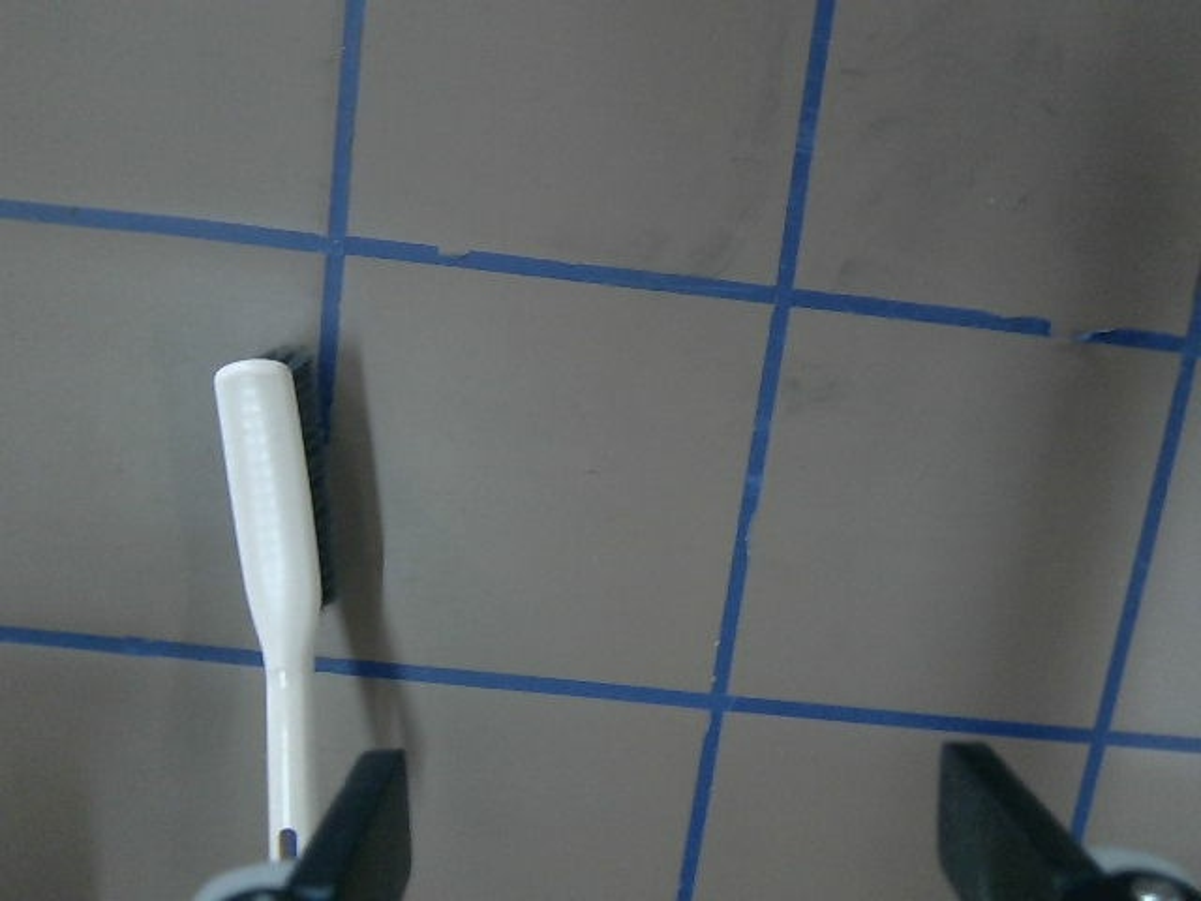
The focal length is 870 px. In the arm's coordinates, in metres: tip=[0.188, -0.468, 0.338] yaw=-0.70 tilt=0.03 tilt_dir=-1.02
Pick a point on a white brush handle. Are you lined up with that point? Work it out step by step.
White brush handle: pixel (256, 395)
Spot straight below the gripper: (613, 493)
Offset right in the image ≈ -0.174 m
Offset up in the image ≈ 0.062 m
Image right, in the arm's axes = (cos(yaw), sin(yaw)) = (cos(-0.70), sin(-0.70)) = (0.765, -0.644)
Image up, in the arm's axes = (-sin(yaw), cos(yaw)) = (0.644, 0.765)
Move = offset right × image right + offset up × image up = -0.174 × (0.765, -0.644) + 0.062 × (0.644, 0.765) = (-0.093, 0.159) m
New position = tip + move = (0.188, -0.468) + (-0.093, 0.159) = (0.095, -0.309) m
Distance to move = √((-0.093)² + 0.159²) = 0.184 m
Lined up (within 0.02 m)? 0.184 ≥ 0.02, so no
